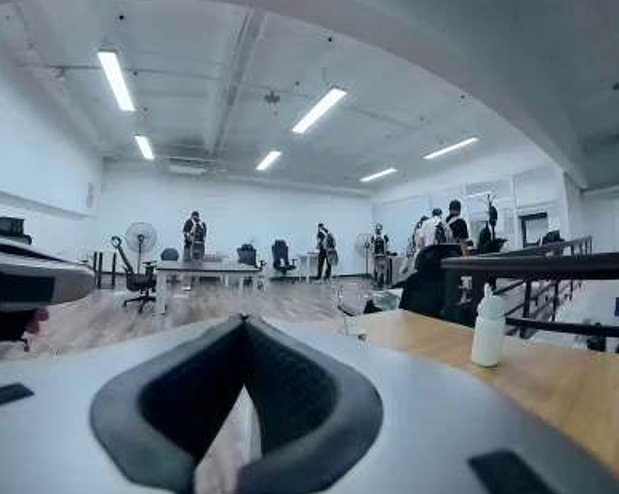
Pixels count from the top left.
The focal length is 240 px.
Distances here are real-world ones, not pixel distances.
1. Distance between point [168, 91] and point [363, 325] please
That's roughly 400 cm.
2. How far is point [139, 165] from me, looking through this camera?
Approximately 475 cm.
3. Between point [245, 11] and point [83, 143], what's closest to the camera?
Point [245, 11] is the nearer one.
